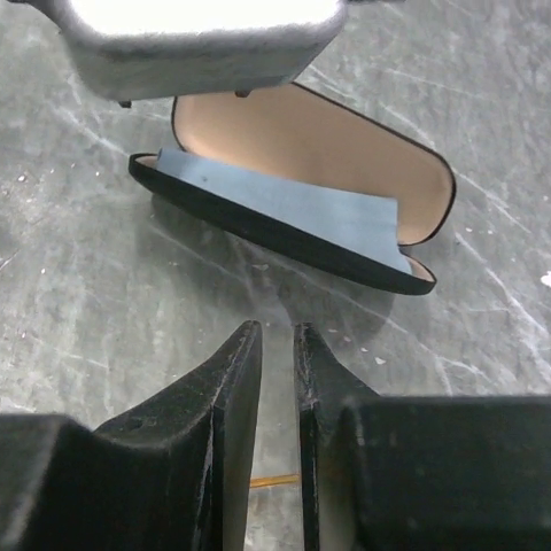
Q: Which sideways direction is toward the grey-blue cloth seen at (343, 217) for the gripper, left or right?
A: Right
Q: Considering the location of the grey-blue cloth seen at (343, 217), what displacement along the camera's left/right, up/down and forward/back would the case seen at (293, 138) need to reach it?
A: Right: 28 mm, then down: 43 mm, then forward: 1 mm
